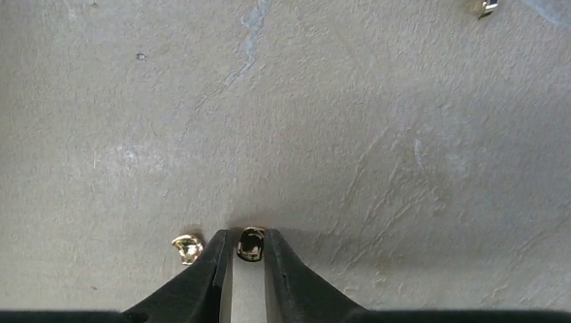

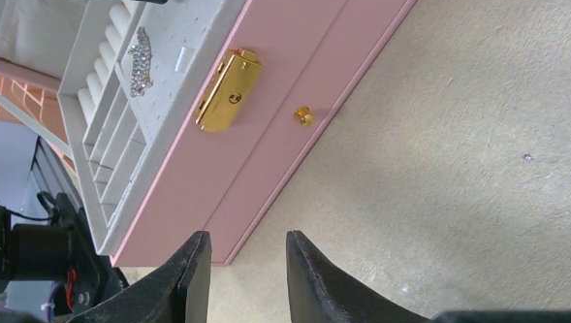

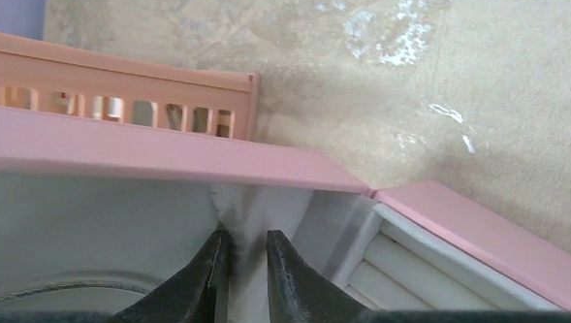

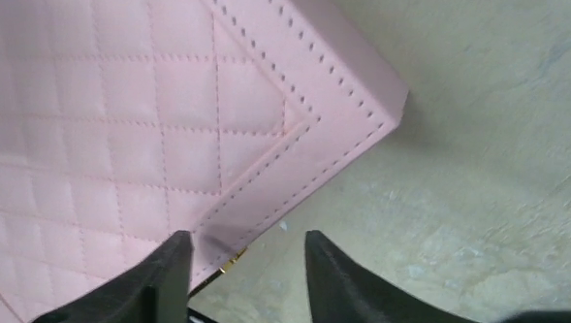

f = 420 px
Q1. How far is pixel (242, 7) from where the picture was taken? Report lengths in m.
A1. about 0.130 m

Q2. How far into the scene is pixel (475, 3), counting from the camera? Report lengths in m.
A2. about 0.207 m

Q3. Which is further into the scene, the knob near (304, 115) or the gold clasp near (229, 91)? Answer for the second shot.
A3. the knob

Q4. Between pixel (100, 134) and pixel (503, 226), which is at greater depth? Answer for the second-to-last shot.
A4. pixel (503, 226)

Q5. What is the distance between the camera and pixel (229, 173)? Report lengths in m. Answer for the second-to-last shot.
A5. about 0.123 m

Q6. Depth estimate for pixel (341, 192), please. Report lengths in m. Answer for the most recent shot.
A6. about 0.249 m

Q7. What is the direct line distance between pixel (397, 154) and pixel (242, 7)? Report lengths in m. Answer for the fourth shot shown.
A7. about 0.134 m

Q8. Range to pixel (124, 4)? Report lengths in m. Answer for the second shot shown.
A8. about 0.283 m

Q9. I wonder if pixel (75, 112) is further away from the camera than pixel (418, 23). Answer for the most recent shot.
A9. no

